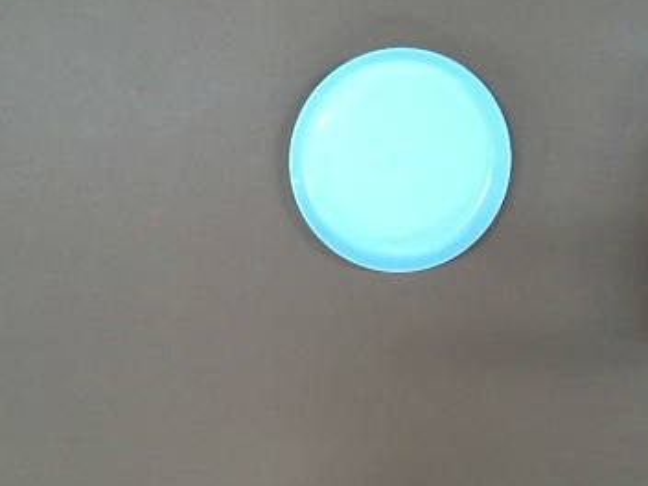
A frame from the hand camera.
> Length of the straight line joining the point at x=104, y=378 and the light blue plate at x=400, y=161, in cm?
Straight line: 33.8 cm.
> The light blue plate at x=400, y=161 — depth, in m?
Depth: 0.617 m.
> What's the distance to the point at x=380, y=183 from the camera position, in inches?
The point at x=380, y=183 sits about 24.4 in away.
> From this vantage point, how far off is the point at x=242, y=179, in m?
It's 0.632 m away.
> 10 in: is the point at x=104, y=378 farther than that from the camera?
yes
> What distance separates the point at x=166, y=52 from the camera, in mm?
I'd estimate 622 mm.
